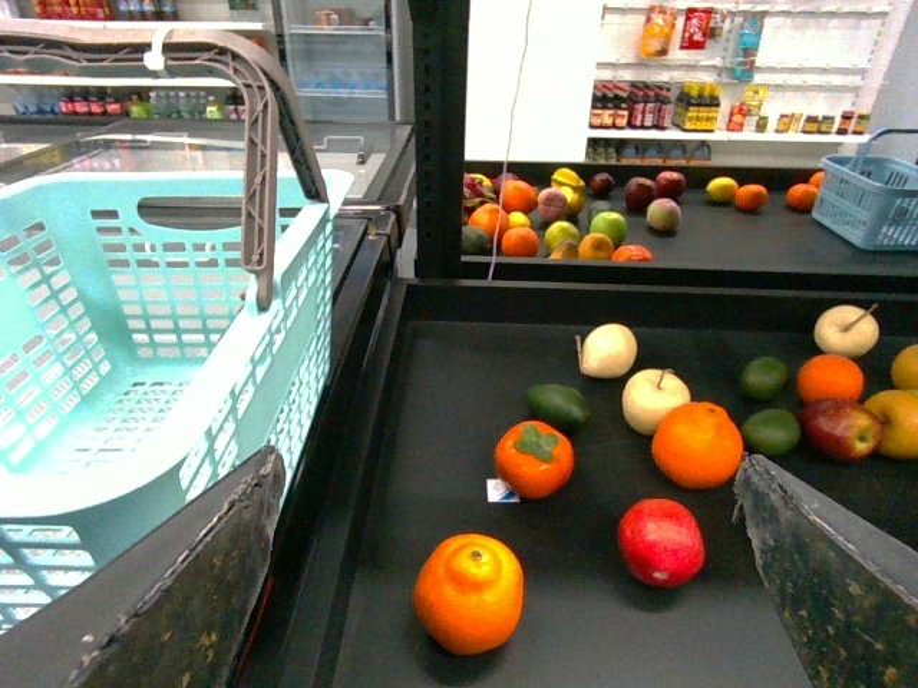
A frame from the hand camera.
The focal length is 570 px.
In this image, the grey handle sits on the gripper's left.
The separation between the fingertips and the bright orange knobbed tangerine measures 15.4 in.
In the end effector frame, the vertical misalignment between the approach axis and the grey handle is 0.3 in up.
